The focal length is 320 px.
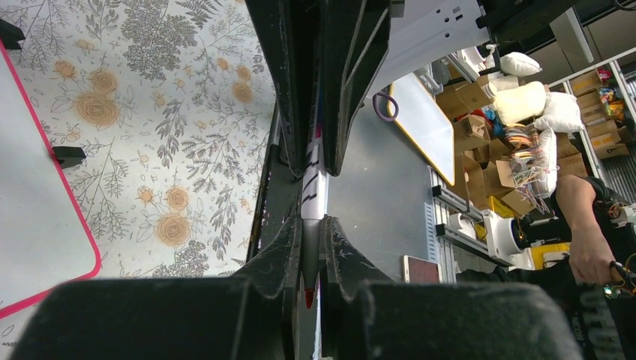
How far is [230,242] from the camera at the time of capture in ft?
1.486

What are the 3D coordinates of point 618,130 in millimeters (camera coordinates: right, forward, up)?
(2937, 3136, 517)

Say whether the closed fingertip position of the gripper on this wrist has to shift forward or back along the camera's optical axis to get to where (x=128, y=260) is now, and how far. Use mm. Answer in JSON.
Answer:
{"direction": "forward", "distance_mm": 215}

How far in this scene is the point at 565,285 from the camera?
84.4 centimetres

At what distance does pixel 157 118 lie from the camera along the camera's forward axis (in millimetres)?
436

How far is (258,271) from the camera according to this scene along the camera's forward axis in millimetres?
81

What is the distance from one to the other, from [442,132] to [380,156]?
39.1cm

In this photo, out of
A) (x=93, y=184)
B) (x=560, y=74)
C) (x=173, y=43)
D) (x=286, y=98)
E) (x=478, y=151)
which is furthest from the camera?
(x=560, y=74)

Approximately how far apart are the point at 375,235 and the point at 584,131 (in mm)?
3702

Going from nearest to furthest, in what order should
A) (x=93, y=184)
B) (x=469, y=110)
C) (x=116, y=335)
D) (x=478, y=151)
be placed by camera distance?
(x=116, y=335) → (x=93, y=184) → (x=469, y=110) → (x=478, y=151)

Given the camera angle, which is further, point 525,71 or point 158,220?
point 525,71

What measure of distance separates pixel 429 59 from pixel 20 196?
1.563 feet

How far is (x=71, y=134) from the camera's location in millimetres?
363

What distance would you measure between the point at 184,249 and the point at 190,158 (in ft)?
0.413

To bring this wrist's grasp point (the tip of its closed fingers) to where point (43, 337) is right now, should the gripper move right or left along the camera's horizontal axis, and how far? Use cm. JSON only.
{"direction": "left", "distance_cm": 2.4}

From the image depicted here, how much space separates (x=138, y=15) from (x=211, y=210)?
301 mm

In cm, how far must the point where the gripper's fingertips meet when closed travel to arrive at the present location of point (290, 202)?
39.7

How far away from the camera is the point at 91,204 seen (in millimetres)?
357

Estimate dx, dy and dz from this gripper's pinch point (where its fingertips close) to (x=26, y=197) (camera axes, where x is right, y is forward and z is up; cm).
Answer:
(-26.2, 13.8, 0.6)

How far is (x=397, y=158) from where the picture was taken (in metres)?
0.811

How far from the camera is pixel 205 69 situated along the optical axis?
0.510 metres

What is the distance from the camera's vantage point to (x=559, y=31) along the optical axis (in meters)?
0.915

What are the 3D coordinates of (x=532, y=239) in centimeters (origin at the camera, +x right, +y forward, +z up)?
(63.0, 94.6, -16.6)

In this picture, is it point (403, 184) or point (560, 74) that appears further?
point (560, 74)

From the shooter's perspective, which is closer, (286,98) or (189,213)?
(286,98)

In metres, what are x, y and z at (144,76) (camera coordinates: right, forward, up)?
(-0.241, 0.440, 0.147)

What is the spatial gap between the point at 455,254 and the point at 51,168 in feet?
2.853
